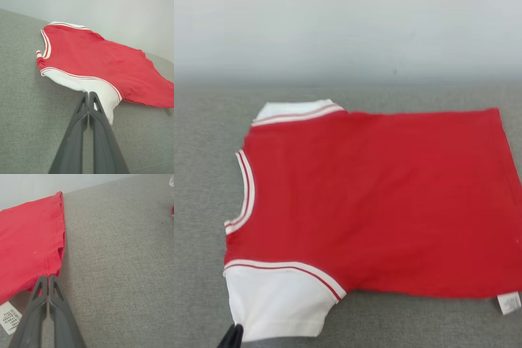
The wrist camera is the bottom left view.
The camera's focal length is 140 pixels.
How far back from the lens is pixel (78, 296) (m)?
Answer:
0.157 metres or so.
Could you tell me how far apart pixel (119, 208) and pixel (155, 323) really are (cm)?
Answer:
Approximately 18.8 centimetres.
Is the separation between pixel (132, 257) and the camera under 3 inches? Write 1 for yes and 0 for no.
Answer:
0
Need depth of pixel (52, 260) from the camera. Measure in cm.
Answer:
Looks like 17.2 centimetres.
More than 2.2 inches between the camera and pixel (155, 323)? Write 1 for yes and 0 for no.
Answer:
1
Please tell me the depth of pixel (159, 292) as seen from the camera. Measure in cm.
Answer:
About 15.5 centimetres from the camera.
